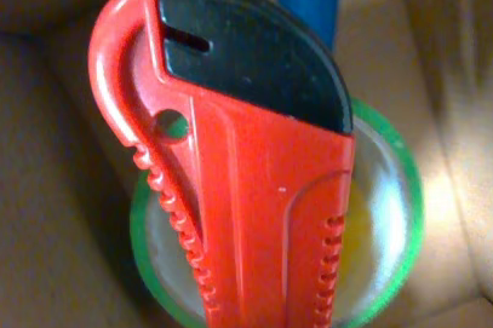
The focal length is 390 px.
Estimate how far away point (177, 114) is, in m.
0.065
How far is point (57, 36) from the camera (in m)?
0.137
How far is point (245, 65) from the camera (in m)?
0.057
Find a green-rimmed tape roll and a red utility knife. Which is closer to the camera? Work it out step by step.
Green-rimmed tape roll: at (393, 285), depth ≈ 12.7 cm
Red utility knife: at (202, 53), depth ≈ 5.7 cm
Depths: 5.7 < 12.7
Answer: red utility knife
